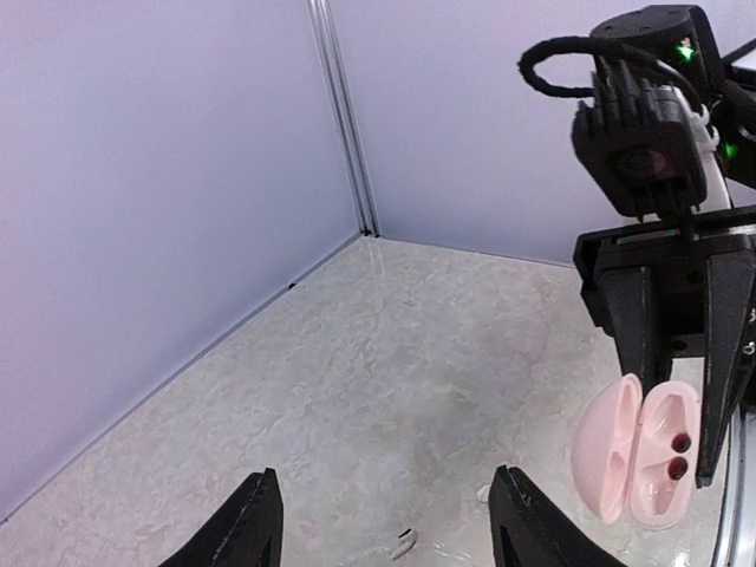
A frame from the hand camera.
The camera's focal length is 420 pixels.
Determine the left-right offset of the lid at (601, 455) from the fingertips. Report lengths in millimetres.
right by 65 millimetres

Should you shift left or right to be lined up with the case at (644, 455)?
right

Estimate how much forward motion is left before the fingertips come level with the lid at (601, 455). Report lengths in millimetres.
approx. 9 millimetres

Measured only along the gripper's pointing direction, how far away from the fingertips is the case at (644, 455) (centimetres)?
approx. 0.6 centimetres

